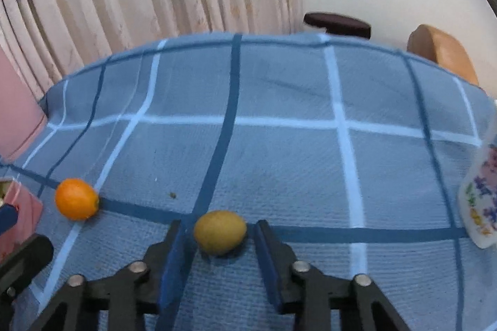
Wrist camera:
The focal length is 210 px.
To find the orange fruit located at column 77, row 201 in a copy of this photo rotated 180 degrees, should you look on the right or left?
right
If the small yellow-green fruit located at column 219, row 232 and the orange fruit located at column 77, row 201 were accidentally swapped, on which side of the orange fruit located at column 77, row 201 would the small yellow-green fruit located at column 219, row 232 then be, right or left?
left
